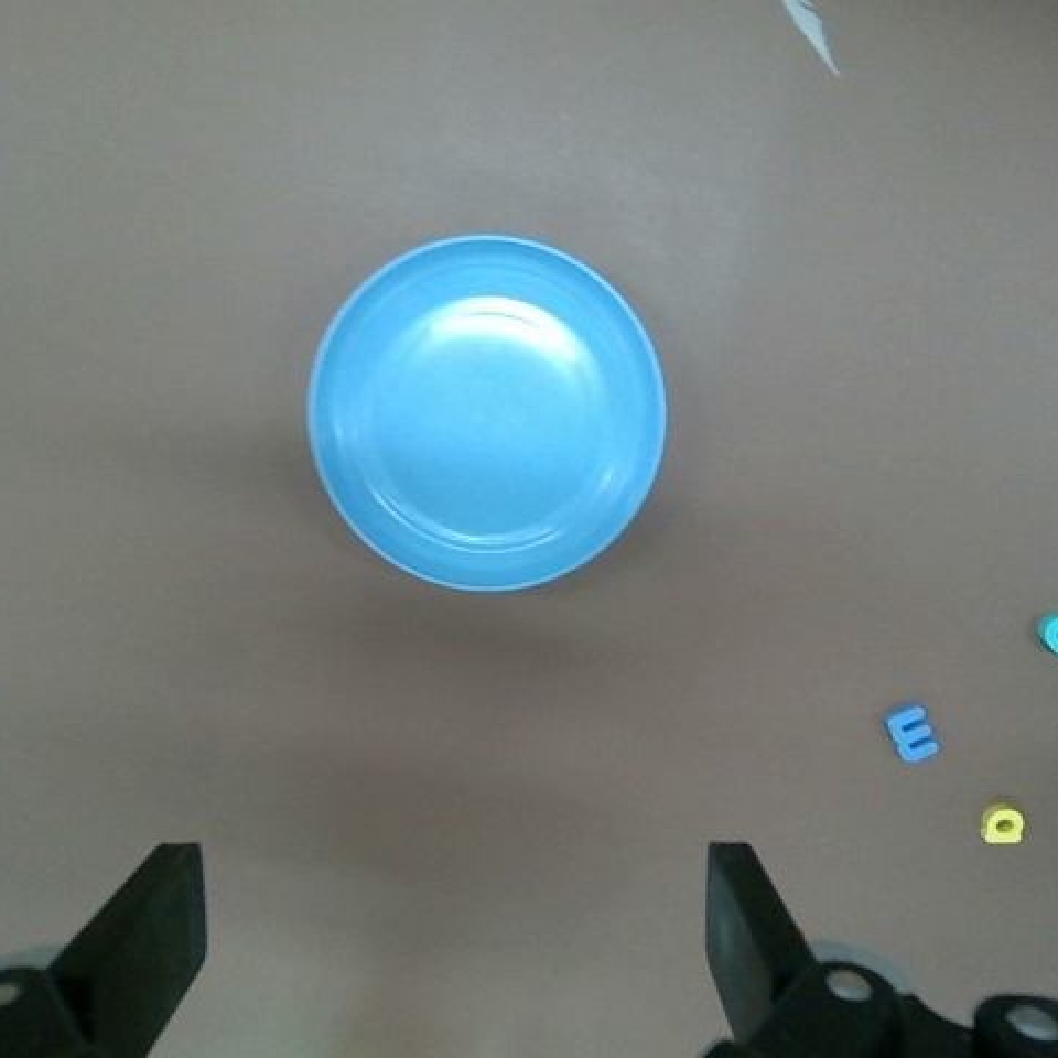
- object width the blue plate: 197 mm.
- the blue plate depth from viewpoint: 489 mm.
